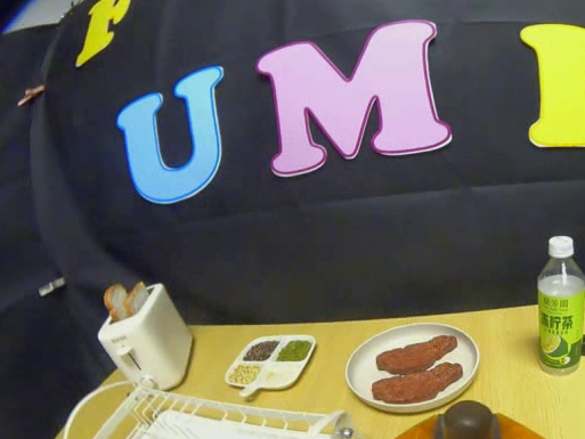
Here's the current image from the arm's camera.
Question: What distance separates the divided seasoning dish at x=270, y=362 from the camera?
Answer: Somewhere near 61.2 centimetres.

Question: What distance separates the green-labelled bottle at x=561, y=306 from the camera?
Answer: Somewhere near 32.0 centimetres.

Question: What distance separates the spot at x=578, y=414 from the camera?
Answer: Somewhere near 26.9 centimetres.

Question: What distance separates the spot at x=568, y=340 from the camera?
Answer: Somewhere near 32.5 centimetres.

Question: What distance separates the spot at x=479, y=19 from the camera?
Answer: Somewhere near 54.0 centimetres.

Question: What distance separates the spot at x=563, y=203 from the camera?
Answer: Somewhere near 55.6 centimetres.

